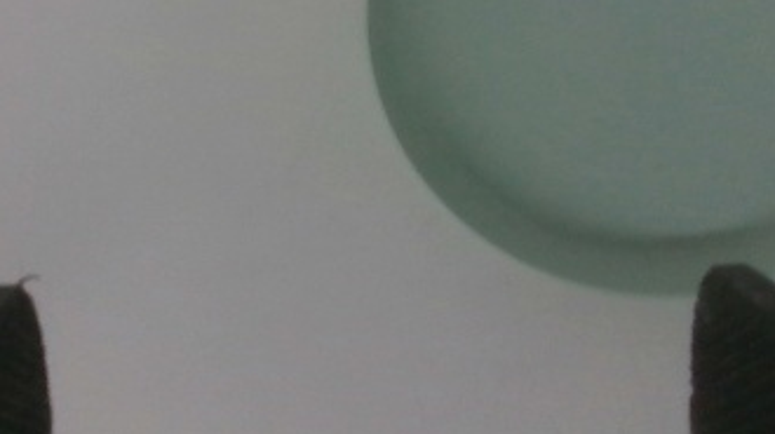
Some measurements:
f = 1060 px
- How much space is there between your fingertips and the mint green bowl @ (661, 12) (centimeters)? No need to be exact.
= 28
